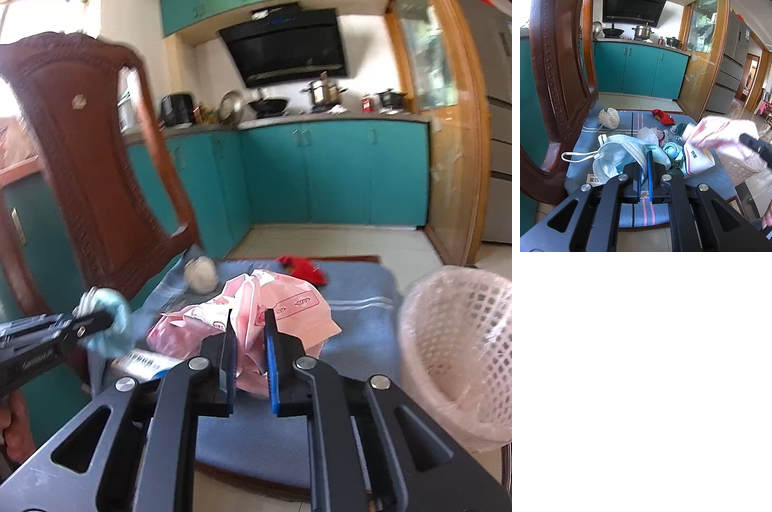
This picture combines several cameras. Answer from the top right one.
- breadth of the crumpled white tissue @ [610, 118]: 0.07 meters.
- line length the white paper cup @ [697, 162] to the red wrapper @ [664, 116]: 0.22 meters.
